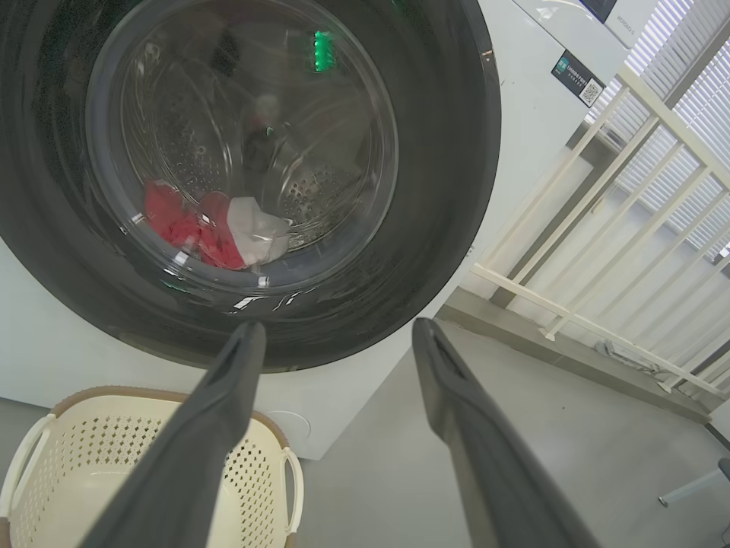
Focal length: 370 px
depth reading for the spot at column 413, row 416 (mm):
905
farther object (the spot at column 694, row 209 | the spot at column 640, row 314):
spot at column 640, row 314
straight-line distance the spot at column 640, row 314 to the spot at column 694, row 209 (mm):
580
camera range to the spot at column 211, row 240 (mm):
454
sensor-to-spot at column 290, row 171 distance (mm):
444
